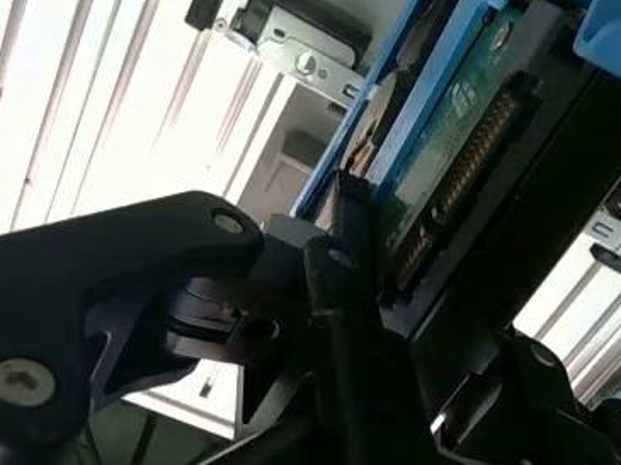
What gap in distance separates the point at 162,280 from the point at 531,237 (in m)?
0.063

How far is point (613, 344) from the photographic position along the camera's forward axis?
585 mm

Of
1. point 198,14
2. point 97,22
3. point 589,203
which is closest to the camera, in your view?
point 589,203

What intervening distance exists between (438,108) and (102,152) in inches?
16.86

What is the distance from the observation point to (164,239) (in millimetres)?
101

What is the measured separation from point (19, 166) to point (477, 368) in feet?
1.630

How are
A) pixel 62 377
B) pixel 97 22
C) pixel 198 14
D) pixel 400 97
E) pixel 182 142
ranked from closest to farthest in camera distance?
pixel 62 377 < pixel 400 97 < pixel 198 14 < pixel 97 22 < pixel 182 142

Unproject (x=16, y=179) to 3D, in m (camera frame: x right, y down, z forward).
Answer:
(-0.229, -0.040, 0.549)

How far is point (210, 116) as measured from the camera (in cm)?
51.6

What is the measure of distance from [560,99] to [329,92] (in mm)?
226

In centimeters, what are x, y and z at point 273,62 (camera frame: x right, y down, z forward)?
(-1.7, -7.8, 32.2)

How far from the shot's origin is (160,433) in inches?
67.55

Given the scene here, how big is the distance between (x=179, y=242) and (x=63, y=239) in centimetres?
1.6

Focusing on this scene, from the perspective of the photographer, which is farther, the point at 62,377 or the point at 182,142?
the point at 182,142

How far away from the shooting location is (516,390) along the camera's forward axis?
0.360ft

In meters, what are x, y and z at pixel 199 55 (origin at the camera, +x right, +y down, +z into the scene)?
(-0.077, -0.125, 0.496)

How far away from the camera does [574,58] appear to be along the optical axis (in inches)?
4.19

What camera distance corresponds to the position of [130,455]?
5.621 ft

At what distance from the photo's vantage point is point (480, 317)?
0.402 ft

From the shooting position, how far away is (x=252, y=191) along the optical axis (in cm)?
53.4

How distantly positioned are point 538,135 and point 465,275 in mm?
27

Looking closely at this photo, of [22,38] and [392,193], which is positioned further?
[22,38]

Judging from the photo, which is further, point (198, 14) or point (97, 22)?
point (97, 22)
